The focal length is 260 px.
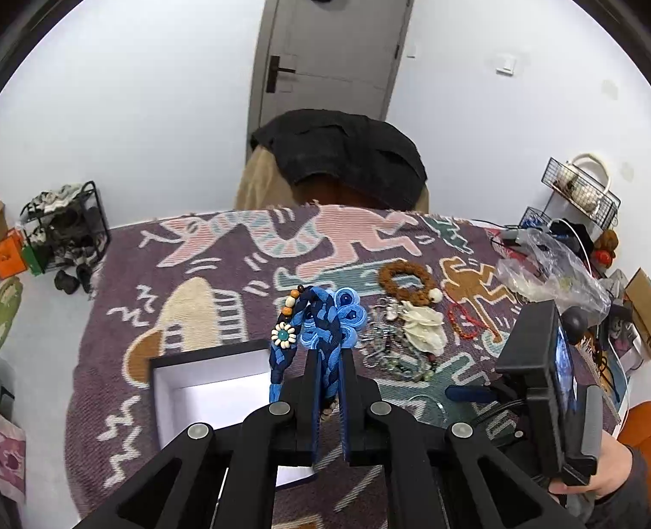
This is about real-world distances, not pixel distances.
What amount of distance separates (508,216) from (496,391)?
3.131 ft

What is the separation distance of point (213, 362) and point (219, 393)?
0.04m

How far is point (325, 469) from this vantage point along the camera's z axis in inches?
6.74

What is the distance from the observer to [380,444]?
6.2 cm

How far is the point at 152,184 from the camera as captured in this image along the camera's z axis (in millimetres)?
1352

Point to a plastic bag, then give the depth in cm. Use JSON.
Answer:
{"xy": [548, 269], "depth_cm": 39.8}

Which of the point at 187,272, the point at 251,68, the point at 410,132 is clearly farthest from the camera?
the point at 410,132

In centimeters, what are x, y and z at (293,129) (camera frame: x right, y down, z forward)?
(-7.6, -32.8, 57.9)

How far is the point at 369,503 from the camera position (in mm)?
148

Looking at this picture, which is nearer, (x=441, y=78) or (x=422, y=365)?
(x=422, y=365)

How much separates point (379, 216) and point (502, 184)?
791 mm

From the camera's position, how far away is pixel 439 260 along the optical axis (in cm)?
44.3

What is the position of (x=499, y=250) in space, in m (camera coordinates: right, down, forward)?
(0.415, -0.042, 0.536)

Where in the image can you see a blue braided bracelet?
[321,324]

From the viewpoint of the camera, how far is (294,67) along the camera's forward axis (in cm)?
120.6

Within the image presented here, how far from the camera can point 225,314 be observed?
0.28m

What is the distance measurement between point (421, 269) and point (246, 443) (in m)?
0.37

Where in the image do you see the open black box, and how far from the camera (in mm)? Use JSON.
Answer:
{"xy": [205, 389], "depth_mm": 207}

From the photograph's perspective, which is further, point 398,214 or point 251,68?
point 251,68

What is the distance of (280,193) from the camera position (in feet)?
1.88
